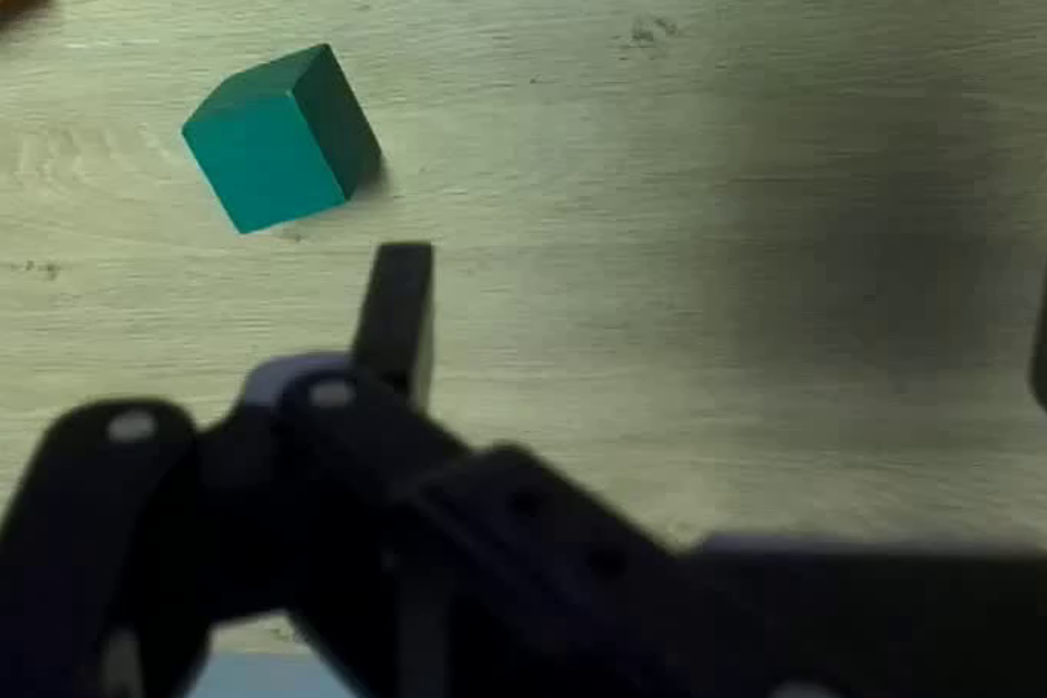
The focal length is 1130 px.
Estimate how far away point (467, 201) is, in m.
0.48
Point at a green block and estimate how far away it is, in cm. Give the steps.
Location: (277, 132)
Opposite edges: (208, 178), (357, 103)
Size in the image = sqrt((357 - 208)^2 + (178 - 103)^2) = 167 px
True size: about 6.5 cm
Depth = focal length * true size / size in the image = 1130 * 6.5 / 167 = 44.0 cm
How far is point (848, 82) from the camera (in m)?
0.43
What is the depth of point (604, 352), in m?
0.51
